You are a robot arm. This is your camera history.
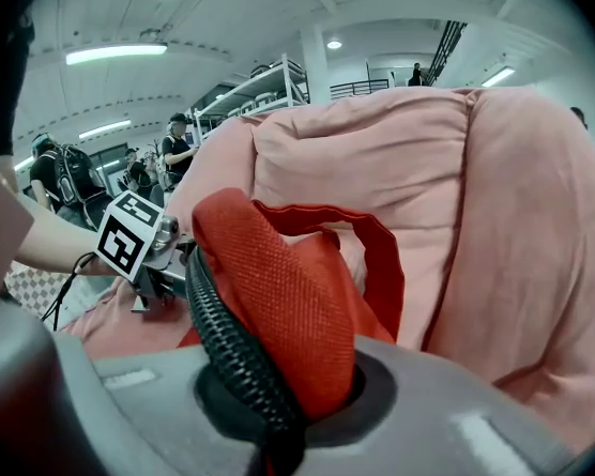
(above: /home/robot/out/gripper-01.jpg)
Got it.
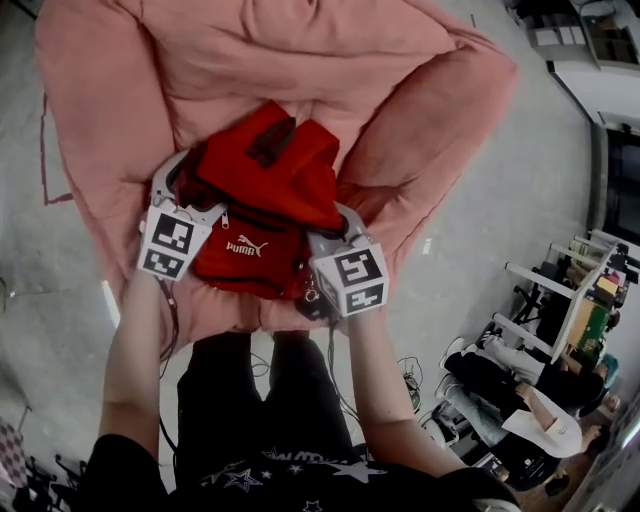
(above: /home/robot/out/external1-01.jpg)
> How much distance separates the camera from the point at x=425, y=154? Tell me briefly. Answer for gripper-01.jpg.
I'd say 15.3 cm.
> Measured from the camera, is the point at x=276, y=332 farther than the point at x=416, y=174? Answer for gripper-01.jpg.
No
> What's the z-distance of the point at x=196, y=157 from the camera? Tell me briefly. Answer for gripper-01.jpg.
Depth: 31.4 cm.
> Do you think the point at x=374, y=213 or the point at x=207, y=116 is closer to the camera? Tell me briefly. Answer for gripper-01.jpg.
It's the point at x=374, y=213.
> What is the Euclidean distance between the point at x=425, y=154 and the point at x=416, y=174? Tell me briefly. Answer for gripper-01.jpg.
Around 2.9 cm, point to point.
